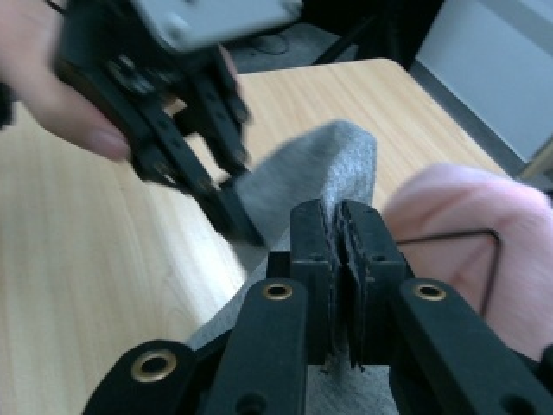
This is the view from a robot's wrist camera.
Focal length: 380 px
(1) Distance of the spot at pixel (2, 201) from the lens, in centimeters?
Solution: The estimated depth of the spot at pixel (2, 201) from the camera is 37 cm.
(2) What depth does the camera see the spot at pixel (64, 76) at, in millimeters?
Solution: The distance between the lens and the spot at pixel (64, 76) is 159 mm.
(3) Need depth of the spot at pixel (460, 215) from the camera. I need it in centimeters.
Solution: The depth of the spot at pixel (460, 215) is 21 cm.
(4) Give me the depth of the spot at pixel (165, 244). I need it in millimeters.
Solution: Seen from the camera, the spot at pixel (165, 244) lies at a depth of 366 mm.
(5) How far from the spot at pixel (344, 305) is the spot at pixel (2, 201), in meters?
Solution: From the spot at pixel (2, 201) to the spot at pixel (344, 305) it is 0.39 m.
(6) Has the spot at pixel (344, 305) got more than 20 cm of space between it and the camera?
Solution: nope
